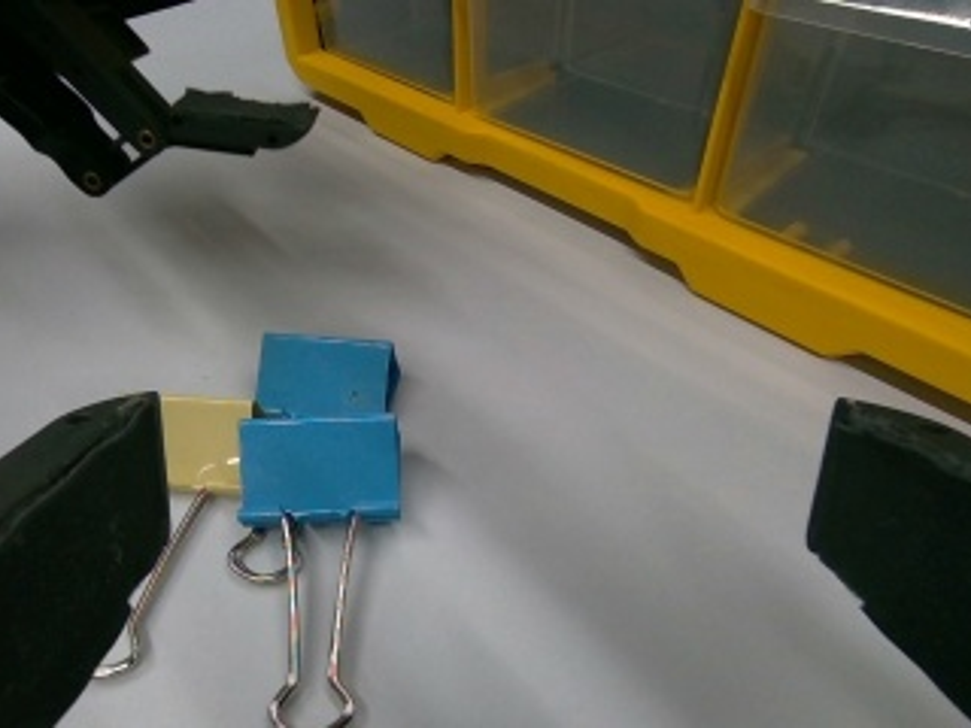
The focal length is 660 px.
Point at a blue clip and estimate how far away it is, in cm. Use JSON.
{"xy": [329, 377], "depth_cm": 19.9}
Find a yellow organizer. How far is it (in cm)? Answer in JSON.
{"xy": [811, 144], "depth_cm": 19.0}
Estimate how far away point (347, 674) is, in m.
0.152
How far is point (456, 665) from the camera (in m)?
0.151
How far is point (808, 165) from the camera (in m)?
0.194
